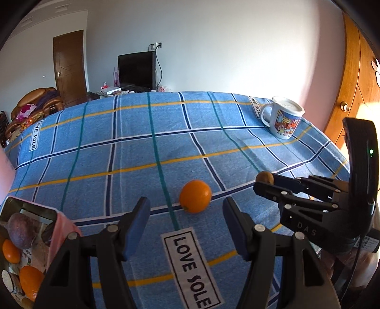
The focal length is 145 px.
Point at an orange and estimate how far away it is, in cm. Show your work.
Pixel: (195, 199)
Edges: (186, 211), (204, 182)
Size in pixels = sqrt((204 - 186)^2 + (211 - 182)^2) = 34 px
Physical size: about 3.9 cm
Depth = focal length * physical size / size in pixels = 145 * 3.9 / 34 = 16.6 cm
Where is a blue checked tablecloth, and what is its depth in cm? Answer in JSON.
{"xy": [133, 147], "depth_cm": 24.9}
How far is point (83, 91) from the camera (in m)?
2.991
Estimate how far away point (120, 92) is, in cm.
158.2
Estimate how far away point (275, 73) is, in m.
0.752
